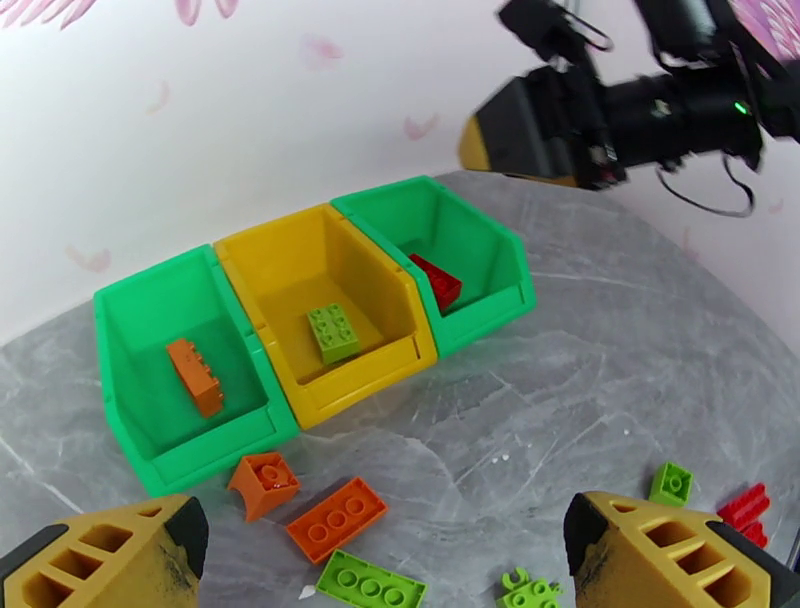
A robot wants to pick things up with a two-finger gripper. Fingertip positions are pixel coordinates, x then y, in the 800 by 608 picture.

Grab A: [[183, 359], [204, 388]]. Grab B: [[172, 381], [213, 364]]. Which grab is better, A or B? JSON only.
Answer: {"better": "B", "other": "finger_hits_object"}

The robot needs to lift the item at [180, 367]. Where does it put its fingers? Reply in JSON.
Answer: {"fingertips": [[181, 396], [220, 373]]}

